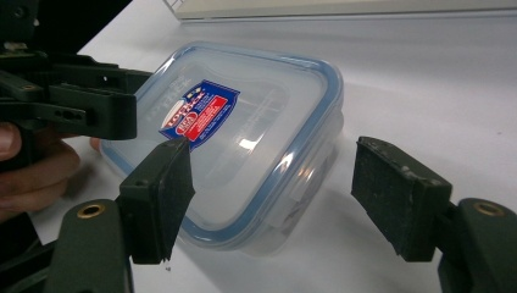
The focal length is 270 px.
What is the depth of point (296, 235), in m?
0.130
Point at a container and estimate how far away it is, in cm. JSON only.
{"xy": [250, 100], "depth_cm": 11.8}
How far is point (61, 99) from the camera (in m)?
0.126
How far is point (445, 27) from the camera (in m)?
0.156
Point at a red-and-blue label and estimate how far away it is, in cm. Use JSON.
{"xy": [198, 114], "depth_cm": 12.7}
